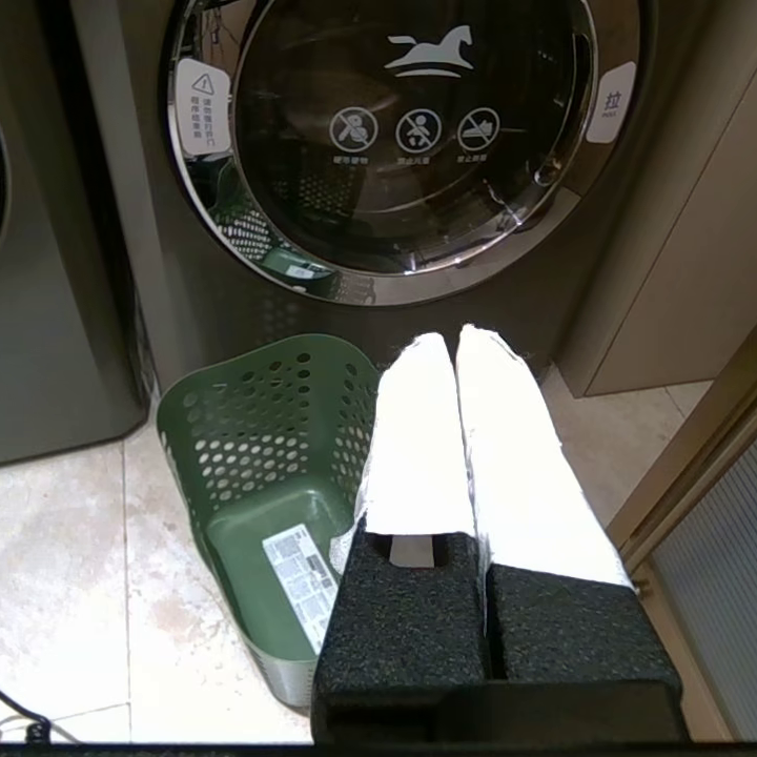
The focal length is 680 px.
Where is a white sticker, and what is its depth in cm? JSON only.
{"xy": [200, 80], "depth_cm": 64.8}
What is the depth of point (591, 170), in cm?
83.8
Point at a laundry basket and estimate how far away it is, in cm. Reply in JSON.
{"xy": [265, 418], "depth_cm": 93.9}
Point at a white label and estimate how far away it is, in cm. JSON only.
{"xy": [616, 82], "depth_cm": 75.5}
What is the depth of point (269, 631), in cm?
93.6
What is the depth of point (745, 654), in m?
0.804
